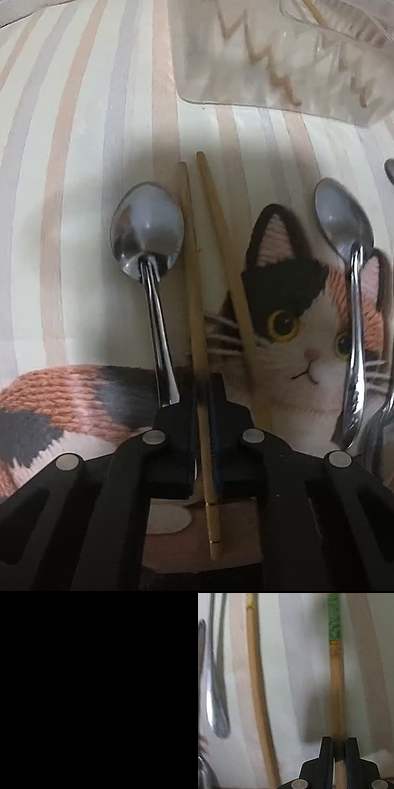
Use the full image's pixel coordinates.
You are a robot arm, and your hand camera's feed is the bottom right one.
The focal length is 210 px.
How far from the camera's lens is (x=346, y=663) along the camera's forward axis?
0.11m

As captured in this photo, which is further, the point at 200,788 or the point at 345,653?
the point at 200,788

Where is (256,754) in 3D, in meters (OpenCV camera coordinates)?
(-0.027, 0.040, 0.129)

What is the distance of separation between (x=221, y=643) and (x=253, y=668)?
0.03 meters

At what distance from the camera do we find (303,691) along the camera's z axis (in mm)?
121

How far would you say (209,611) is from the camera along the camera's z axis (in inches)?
5.39

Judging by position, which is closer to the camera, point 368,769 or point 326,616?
point 368,769

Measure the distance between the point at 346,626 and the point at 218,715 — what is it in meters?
0.10

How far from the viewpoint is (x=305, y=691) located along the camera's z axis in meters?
0.12

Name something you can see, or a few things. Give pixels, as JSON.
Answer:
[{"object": "green band", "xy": [334, 636]}]

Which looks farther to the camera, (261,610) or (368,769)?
(261,610)

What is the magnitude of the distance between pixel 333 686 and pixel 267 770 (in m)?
0.07

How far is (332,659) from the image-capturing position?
115 millimetres

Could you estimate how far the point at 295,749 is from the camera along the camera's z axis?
0.400 ft

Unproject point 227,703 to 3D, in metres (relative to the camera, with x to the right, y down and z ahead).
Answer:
(-0.045, 0.008, 0.133)

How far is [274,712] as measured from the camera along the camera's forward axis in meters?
0.12

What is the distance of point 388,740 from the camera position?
10.9 cm
